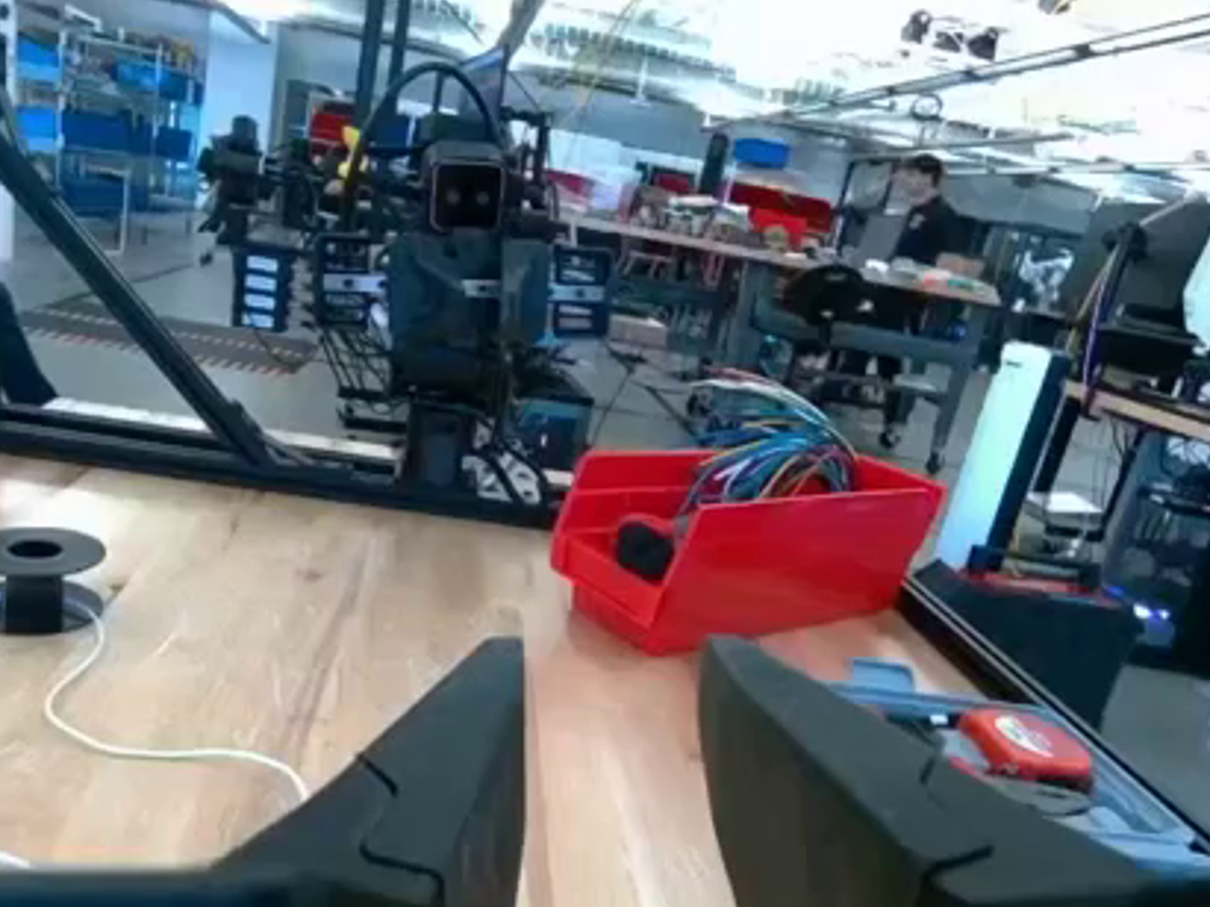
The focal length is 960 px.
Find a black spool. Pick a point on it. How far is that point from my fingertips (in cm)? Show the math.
Where the fingertips would meet: at (613, 689), depth ~ 10.9 cm
Black spool: at (25, 605), depth ~ 46.4 cm
Forward = object depth - fingertip depth = 46.4 - 10.9 = 35.5 cm
Right of the fingertips ~ -25.1 cm
Down from the fingertips ~ 2.0 cm
Distance = sqrt(forward**2 + right**2 + down**2) = sqrt(35.5**2 + (-25.1)**2 + 2.0**2) = 43.5 cm
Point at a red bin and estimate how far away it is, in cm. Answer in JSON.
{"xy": [790, 560], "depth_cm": 60.4}
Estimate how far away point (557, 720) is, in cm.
48.0
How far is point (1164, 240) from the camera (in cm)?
339.7
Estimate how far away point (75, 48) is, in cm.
397.3
